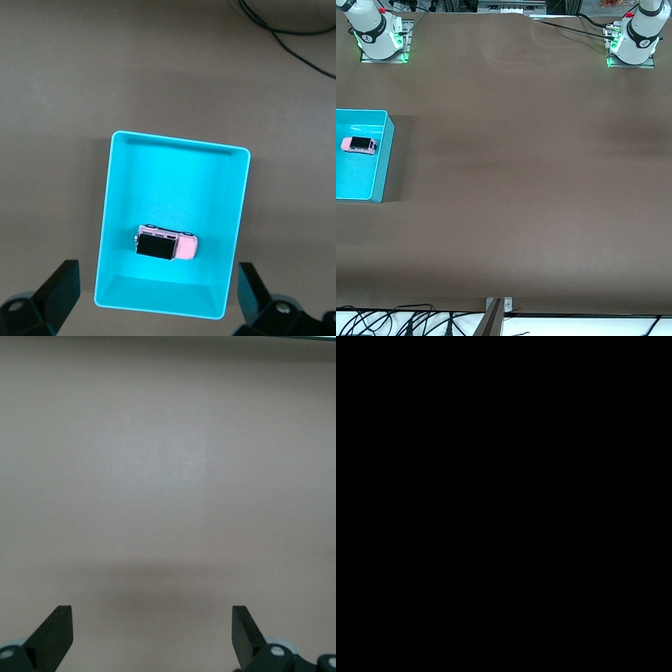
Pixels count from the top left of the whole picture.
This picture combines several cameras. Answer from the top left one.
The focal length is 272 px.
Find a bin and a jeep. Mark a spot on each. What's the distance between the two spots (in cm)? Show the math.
Bin: pixel (177, 185), depth ~ 56.4 cm
Jeep: pixel (166, 245), depth ~ 52.6 cm
Offset across the image ~ 11.7 cm
Depth offset = 56.4 - 52.6 = 3.8 cm
Straight-line distance = sqrt(offset across the image**2 + depth offset**2) = sqrt(11.7**2 + 3.8**2) = 12.3 cm
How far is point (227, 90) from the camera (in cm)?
55.5
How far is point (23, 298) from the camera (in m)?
0.11
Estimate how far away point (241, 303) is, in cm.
13.9
